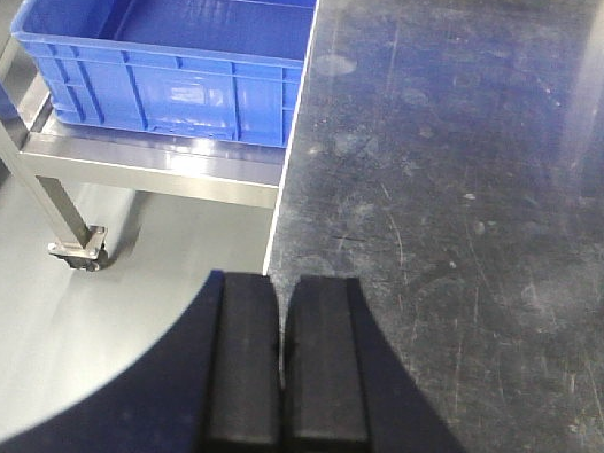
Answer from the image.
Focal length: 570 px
nearest to cam (the spot at pixel (482, 57)|the spot at pixel (275, 143))	the spot at pixel (482, 57)
foreground pick, the spot at pixel (307, 252) vs the spot at pixel (84, 161)	the spot at pixel (307, 252)
range to the spot at pixel (206, 229)	122.4 centimetres
